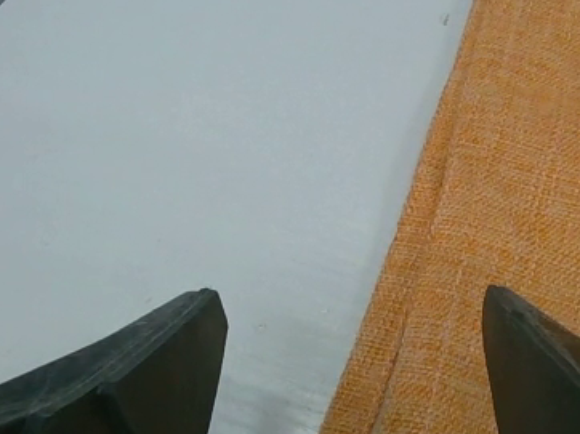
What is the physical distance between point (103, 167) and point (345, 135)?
91 mm

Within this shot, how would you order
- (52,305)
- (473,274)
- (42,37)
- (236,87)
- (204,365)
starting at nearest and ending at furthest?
(204,365) → (473,274) → (52,305) → (236,87) → (42,37)

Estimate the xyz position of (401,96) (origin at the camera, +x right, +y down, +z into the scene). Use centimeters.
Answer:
(4.4, -4.7, 24.2)

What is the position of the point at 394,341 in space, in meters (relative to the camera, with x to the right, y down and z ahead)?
(0.032, 0.038, 0.186)

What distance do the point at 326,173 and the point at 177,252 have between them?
5.9 centimetres

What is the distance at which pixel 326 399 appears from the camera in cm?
18.7

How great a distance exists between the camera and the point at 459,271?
0.191m

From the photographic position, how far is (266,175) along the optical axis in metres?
0.232

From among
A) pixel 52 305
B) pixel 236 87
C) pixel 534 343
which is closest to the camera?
pixel 534 343

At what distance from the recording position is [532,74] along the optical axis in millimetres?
230

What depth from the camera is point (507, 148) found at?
0.702ft

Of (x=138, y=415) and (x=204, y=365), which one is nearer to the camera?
(x=138, y=415)

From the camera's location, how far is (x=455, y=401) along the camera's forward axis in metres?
0.170

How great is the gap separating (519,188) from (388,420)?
92 mm

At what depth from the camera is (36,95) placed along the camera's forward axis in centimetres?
26.7

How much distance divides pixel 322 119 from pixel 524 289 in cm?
10.0

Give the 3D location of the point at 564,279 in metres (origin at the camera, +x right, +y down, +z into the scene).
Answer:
(0.087, 0.020, 0.190)

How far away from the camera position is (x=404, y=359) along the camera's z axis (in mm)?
174

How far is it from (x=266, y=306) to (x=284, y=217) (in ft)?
0.111

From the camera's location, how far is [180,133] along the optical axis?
0.247 meters

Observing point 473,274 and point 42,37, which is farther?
point 42,37

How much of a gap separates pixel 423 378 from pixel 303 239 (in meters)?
0.066
